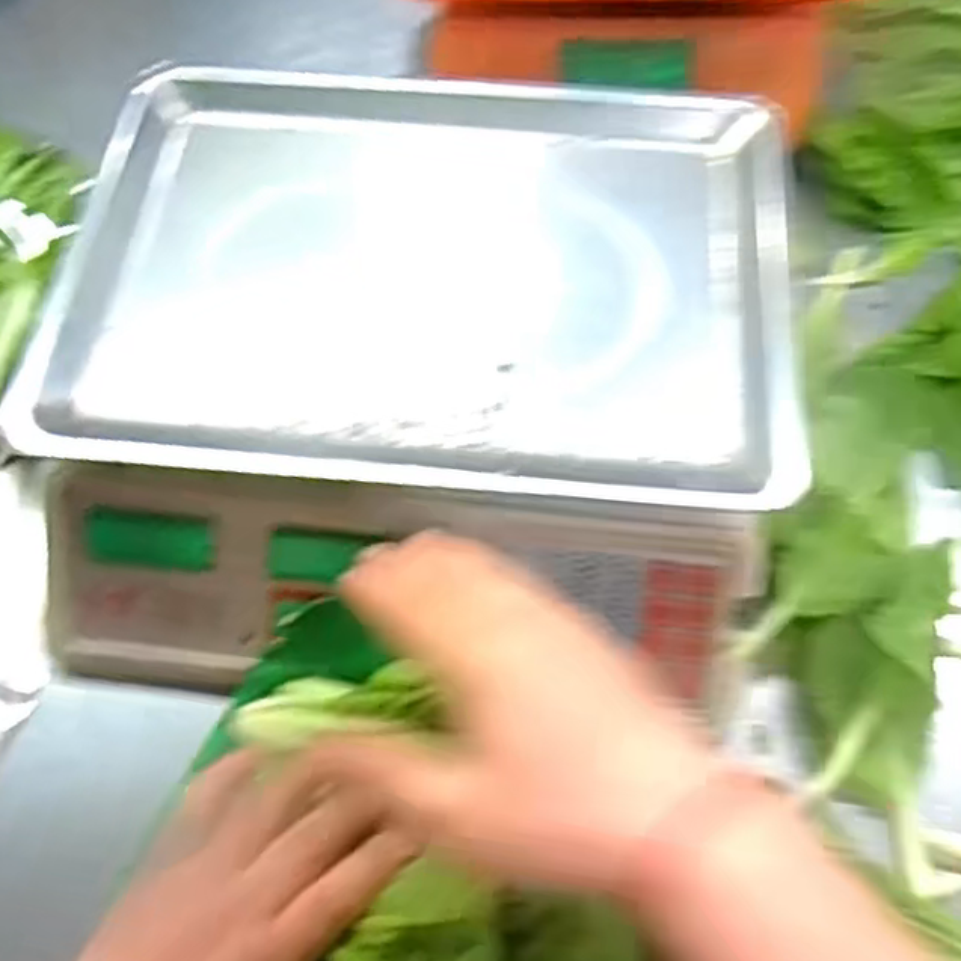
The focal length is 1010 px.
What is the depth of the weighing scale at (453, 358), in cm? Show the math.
Endpoints: (0, 414), (805, 414)
Real size ~ 41.0 cm
Size in the image = 805 - 0 = 805 px
Distance = focal length * real size / size in the image = 1010 * 41.0 / 805 = 51.4 cm
